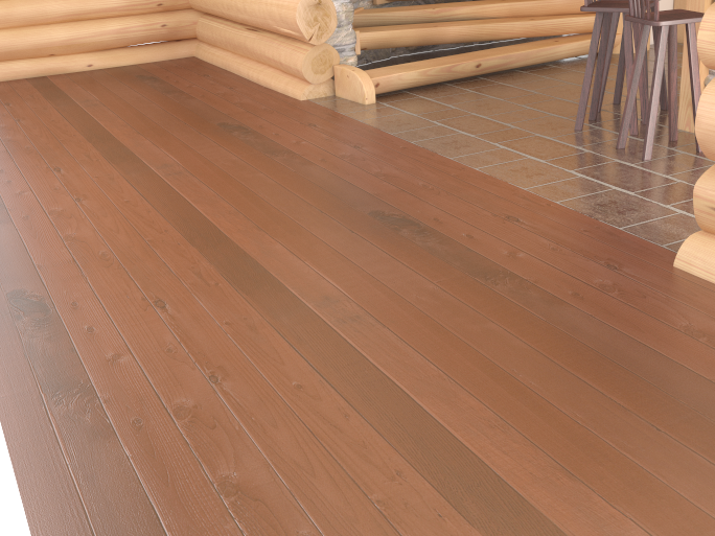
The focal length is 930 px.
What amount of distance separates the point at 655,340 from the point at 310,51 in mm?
5045

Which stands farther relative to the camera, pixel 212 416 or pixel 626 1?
pixel 626 1

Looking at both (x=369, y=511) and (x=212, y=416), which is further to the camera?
(x=212, y=416)

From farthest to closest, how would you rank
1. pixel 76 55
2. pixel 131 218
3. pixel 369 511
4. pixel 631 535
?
pixel 76 55 > pixel 131 218 > pixel 369 511 > pixel 631 535

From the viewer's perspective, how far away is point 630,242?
4546 mm

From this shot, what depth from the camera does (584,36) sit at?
910 cm

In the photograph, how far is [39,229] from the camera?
527cm

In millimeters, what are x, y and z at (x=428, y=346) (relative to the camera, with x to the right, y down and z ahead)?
(279, 310, 3669)

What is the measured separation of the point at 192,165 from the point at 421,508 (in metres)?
4.07

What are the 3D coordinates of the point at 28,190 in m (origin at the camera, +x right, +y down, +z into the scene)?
(-2.12, -0.50, 6.00)

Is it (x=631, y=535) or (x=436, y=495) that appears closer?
(x=631, y=535)

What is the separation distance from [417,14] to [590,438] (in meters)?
6.58

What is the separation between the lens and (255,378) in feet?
11.5

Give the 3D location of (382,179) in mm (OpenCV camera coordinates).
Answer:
(153, -554, 5768)

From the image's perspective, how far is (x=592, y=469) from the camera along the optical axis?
285cm

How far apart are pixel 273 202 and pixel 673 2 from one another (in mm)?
5995

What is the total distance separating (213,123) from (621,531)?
18.1ft

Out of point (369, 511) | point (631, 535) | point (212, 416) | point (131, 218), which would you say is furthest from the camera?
point (131, 218)

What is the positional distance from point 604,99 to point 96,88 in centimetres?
488

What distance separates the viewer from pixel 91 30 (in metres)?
9.99

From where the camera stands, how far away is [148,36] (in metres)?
10.3

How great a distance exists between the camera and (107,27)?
33.0 ft

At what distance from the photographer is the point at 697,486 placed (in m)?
2.74
